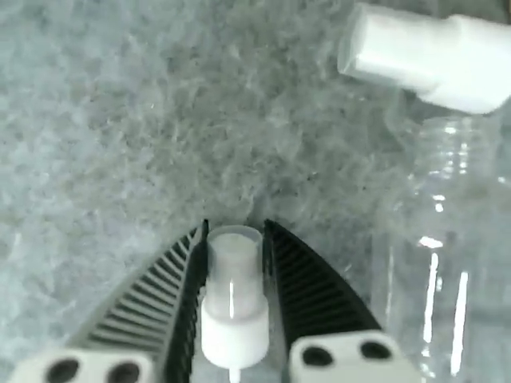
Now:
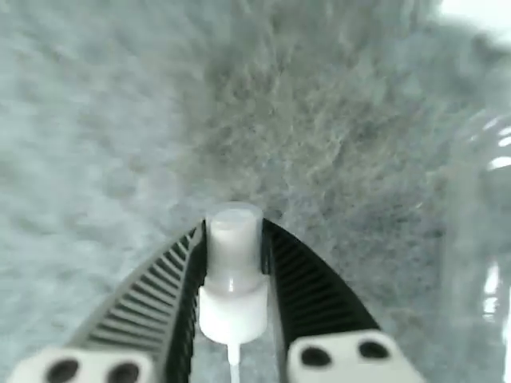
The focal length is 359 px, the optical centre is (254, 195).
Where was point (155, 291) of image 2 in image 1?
on the gripper
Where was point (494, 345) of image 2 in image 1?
out of view
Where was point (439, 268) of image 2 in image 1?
hidden
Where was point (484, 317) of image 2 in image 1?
out of view
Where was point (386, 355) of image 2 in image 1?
on the gripper
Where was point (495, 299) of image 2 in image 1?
[433, 366]
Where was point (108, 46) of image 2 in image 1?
out of view
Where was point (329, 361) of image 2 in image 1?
on the gripper
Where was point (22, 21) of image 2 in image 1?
out of view
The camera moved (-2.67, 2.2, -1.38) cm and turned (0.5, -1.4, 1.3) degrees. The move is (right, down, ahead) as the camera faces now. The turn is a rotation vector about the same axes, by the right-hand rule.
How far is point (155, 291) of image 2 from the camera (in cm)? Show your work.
Match in image 1: it moves with the camera, so can't triangulate
Estimated depth ≈ 9.6 cm
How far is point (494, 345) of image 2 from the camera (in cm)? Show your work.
Match in image 1: out of view, so can't triangulate
Estimated depth ≈ 15.8 cm
